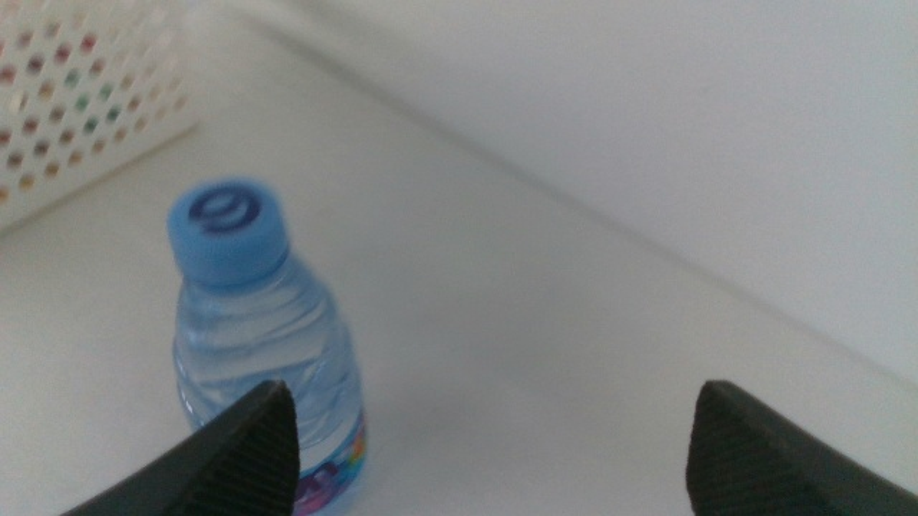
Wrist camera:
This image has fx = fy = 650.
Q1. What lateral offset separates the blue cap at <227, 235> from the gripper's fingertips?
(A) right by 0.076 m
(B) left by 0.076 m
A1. B

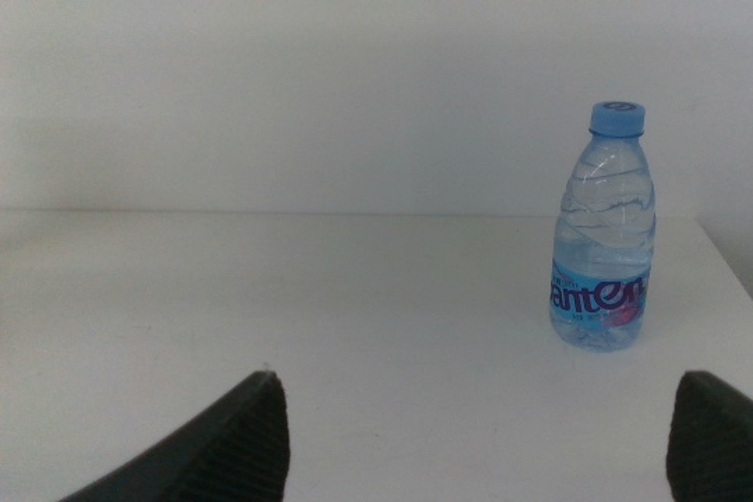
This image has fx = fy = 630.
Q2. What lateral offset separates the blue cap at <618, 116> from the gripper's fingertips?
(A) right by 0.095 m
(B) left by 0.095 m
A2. A

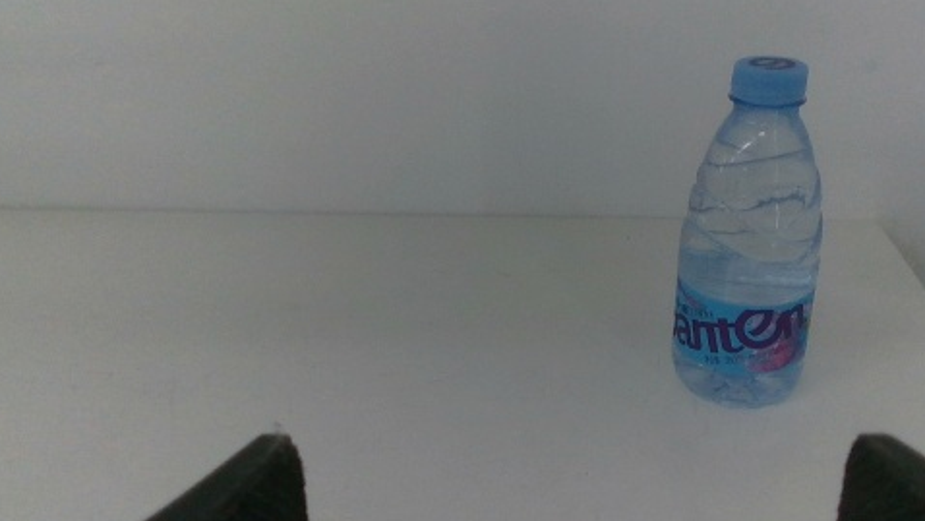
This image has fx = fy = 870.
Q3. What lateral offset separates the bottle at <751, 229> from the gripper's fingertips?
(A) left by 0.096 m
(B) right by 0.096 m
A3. B

